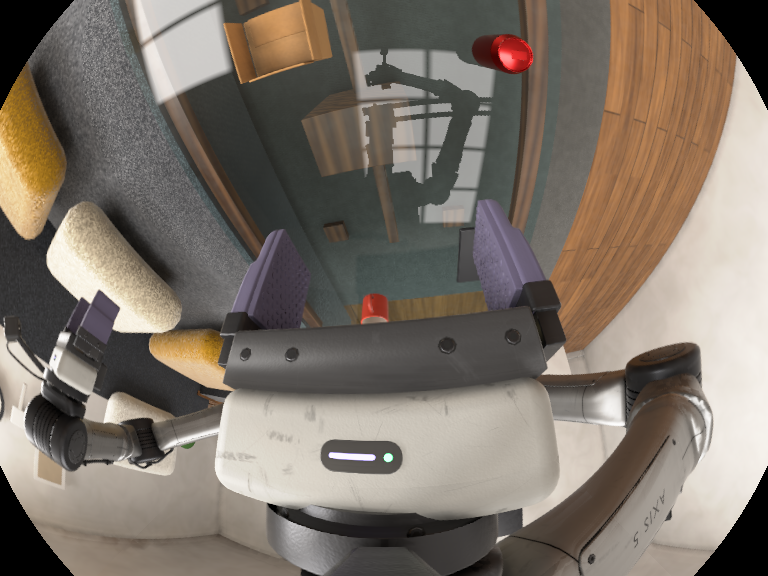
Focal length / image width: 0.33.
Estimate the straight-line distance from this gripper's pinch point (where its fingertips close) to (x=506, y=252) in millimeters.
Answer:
64

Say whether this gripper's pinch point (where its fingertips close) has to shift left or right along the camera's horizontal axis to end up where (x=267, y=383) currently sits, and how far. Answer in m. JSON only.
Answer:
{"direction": "left", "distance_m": 0.033}

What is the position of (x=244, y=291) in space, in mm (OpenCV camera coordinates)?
(-59, 1, 97)

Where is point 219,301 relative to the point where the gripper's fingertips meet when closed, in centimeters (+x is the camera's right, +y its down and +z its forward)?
(-71.5, 8.3, 82.0)

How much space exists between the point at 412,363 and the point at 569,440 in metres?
3.579

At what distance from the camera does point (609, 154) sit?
0.765 meters

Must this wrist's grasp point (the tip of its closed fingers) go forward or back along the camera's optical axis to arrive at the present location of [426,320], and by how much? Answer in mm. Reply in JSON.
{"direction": "back", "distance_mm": 61}

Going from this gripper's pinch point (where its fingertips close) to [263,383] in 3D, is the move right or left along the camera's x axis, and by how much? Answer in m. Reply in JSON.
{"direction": "left", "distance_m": 0.034}

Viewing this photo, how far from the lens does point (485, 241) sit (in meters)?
0.106

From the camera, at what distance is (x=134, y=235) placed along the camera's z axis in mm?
615

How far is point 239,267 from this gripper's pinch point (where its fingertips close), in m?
0.820

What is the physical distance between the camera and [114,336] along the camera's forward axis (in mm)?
875

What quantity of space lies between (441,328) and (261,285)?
0.075 metres

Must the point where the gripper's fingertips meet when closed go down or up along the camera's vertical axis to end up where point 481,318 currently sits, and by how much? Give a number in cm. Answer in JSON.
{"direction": "down", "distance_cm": 3.3}

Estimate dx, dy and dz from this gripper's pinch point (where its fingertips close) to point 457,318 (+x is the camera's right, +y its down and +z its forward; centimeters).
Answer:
(2.0, 3.3, -6.3)

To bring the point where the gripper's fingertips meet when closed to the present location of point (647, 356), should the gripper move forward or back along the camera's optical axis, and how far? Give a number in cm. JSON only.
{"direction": "forward", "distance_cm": 3.2}

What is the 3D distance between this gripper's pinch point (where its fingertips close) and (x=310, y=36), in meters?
0.298

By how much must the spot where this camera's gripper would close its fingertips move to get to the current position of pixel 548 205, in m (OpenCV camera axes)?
(0.821, -0.387, 0.914)

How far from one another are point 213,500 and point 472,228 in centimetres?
444.1

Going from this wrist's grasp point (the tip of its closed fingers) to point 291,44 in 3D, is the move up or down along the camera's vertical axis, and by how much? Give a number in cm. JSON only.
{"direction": "up", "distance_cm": 31.0}
